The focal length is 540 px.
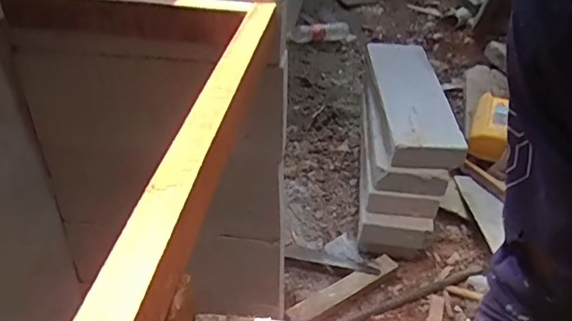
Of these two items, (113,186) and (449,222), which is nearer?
(113,186)

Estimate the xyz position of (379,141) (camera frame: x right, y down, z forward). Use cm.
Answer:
(25.3, -5.3, 147.6)

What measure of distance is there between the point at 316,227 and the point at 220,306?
0.51 metres

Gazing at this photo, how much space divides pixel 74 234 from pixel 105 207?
0.09 meters

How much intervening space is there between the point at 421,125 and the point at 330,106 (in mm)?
636

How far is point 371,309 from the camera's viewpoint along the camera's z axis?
136.8 centimetres

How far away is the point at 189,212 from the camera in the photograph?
0.44m

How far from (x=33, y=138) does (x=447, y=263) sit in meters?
1.09

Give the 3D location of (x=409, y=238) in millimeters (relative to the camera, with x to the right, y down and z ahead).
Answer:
(332, 210, 1463)

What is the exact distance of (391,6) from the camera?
8.867ft

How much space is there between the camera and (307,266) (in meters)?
1.45

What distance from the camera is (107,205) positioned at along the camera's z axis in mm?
1229

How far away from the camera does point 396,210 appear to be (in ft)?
4.78

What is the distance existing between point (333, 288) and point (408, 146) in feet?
1.32

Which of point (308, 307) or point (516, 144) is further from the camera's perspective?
point (308, 307)

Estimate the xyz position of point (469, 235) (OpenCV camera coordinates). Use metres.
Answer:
(0.521, 0.215, 1.551)

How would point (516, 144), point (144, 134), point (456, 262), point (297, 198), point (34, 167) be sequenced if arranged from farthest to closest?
point (297, 198)
point (456, 262)
point (144, 134)
point (34, 167)
point (516, 144)

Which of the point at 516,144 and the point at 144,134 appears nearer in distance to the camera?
the point at 516,144

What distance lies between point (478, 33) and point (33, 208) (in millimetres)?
1972

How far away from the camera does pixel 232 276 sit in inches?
43.72

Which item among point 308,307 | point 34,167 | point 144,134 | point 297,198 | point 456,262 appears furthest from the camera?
point 297,198

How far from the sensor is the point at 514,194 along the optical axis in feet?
1.09

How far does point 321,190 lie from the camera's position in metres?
1.71
